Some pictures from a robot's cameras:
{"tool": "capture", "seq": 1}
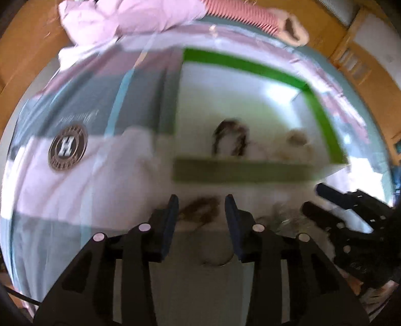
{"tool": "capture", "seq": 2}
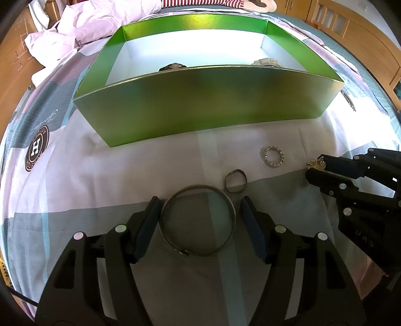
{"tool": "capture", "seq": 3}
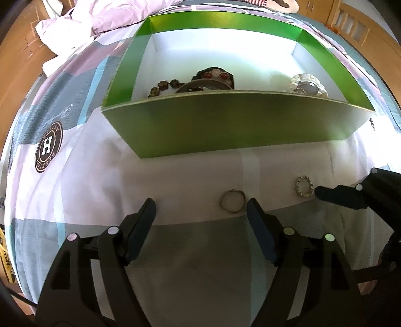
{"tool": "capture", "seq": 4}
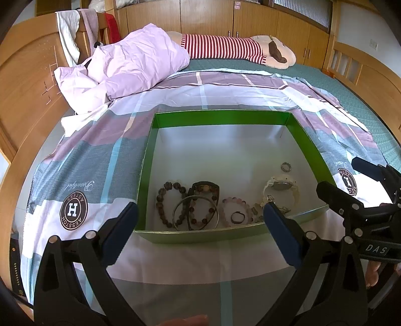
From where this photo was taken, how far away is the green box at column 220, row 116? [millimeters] 276 mm
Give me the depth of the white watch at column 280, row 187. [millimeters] 224 mm
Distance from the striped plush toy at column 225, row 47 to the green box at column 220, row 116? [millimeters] 764 mm
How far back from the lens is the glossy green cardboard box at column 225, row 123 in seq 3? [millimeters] 101 mm
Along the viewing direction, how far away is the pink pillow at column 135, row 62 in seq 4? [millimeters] 430 mm
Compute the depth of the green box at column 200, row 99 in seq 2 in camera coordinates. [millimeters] 113 mm
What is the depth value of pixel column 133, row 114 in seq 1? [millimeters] 216 mm
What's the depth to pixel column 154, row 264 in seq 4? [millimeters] 167 mm
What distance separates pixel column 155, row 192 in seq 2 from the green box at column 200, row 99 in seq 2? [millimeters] 83 mm
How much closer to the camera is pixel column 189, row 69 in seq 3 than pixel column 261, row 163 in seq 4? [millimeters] 91 mm
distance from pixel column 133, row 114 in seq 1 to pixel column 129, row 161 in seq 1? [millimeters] 80 mm
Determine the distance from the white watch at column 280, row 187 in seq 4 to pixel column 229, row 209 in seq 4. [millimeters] 91 mm
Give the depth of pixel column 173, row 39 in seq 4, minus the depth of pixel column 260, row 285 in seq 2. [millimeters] 590 mm
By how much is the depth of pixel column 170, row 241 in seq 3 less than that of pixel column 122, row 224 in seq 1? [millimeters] 43 mm
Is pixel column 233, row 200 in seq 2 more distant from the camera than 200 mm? no
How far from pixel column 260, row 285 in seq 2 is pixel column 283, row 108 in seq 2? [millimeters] 171 mm
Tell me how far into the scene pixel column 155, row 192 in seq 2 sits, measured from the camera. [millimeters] 124 mm
